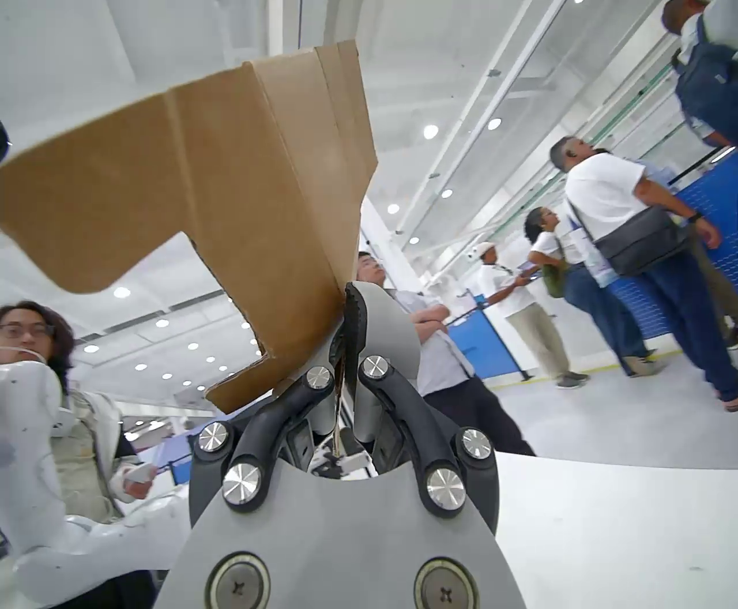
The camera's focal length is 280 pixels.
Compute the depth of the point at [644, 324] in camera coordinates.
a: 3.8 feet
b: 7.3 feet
b

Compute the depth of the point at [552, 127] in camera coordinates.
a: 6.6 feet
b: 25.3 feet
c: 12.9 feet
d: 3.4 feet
c

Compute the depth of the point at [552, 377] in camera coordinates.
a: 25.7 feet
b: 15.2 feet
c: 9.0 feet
c

